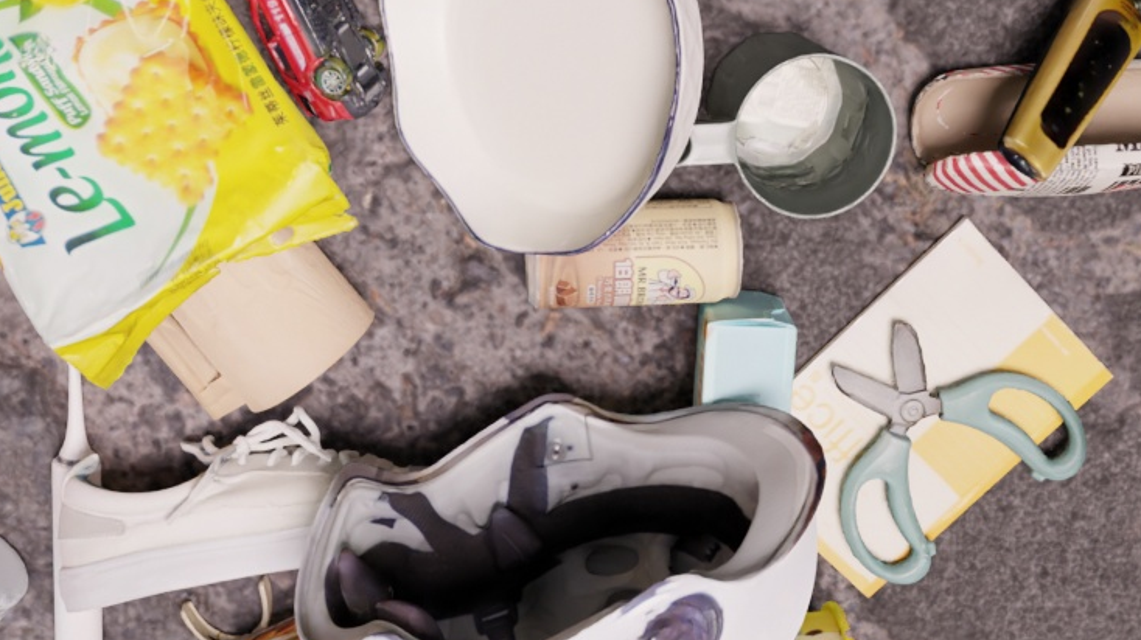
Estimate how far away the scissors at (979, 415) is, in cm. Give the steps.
Edges: (901, 319), (901, 585)
True size across the view ≈ 16.0 cm
Apparent size = 585 − 319 = 266 px
Focal length ≈ 1430 px
Depth = focal length × true size / apparent size = 1430 × 16.0 / 266 = 86.0 cm
